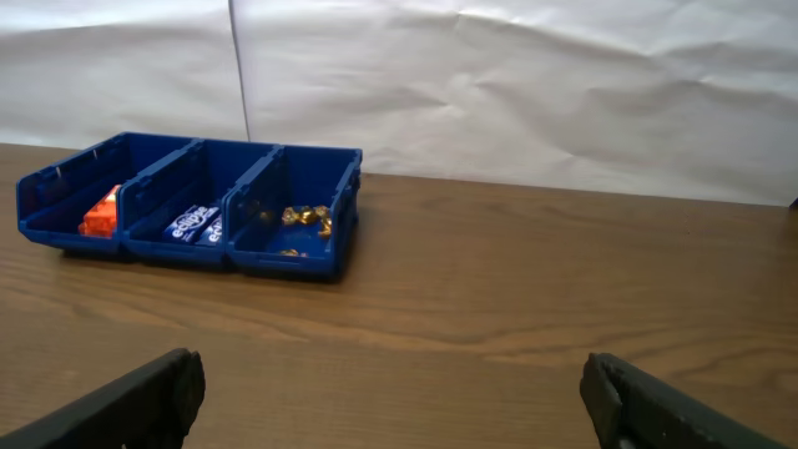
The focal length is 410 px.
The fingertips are 17.0 cm off the table.
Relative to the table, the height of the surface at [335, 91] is 11.9 cm.
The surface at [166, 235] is 2.3 cm above the table.
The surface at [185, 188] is 4.4 cm above the table.
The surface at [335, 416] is 0.0 cm above the table.
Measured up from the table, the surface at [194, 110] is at 7.7 cm.
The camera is 24.7 cm above the table.
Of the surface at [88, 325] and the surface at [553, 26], the surface at [553, 26] is higher.
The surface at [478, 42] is 19.4 cm above the table.
